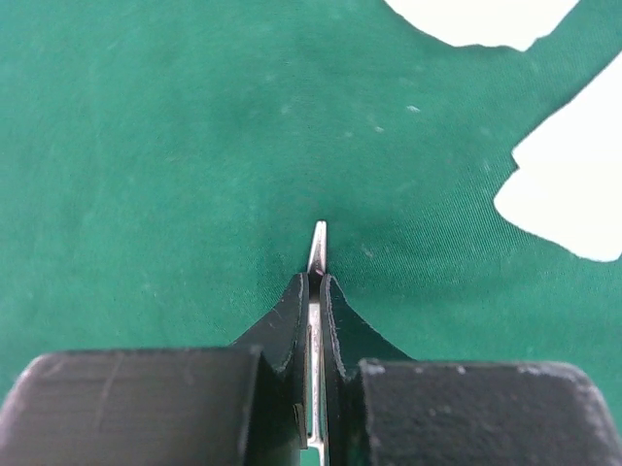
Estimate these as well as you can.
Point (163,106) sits 0.13m from the camera.
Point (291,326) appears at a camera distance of 0.09m.
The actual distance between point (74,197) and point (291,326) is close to 0.11m.
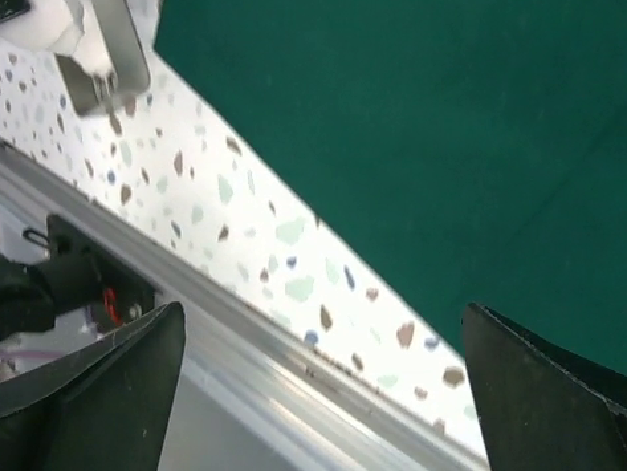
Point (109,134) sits 0.50m from the camera.
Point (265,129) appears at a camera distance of 0.36m.
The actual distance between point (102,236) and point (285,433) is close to 0.29m.
